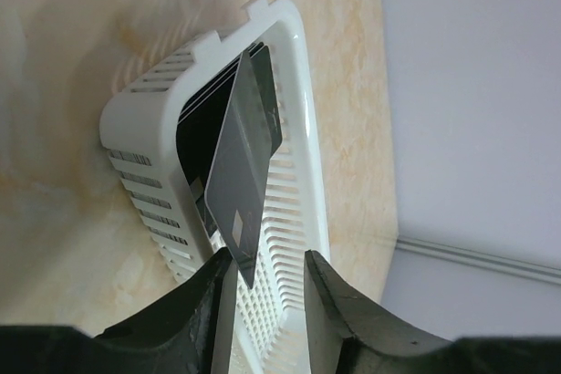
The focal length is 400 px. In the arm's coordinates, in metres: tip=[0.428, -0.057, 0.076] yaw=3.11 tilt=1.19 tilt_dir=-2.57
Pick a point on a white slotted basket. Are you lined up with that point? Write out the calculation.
White slotted basket: pixel (273, 308)
Going straight down, the gripper lands at: (173, 239)
Gap right in the image ≈ 0.130 m
Gap up in the image ≈ -0.110 m
Image right, in the arm's axes = (cos(yaw), sin(yaw)) = (cos(3.11), sin(3.11)) = (-1.000, 0.032)
Image up, in the arm's axes = (-sin(yaw), cos(yaw)) = (-0.032, -1.000)
Move = gap right × image right + gap up × image up = 0.130 × (-1.000, 0.032) + (-0.110) × (-0.032, -1.000) = (-0.126, 0.114) m
Target = tip + move = (0.428, -0.057) + (-0.126, 0.114) = (0.302, 0.057) m
Distance to move = √((-0.126)² + 0.114²) = 0.170 m
Lined up (within 0.02 m)? 0.170 ≥ 0.02, so no
